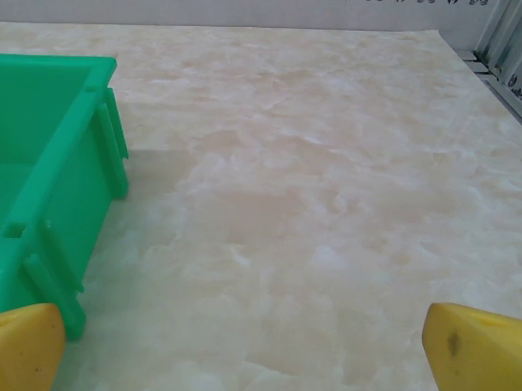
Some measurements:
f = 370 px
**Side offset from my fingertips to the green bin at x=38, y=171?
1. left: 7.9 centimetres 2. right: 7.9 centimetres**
1. left: 7.9 centimetres

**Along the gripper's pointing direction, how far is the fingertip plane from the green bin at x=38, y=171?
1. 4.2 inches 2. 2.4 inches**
2. 2.4 inches

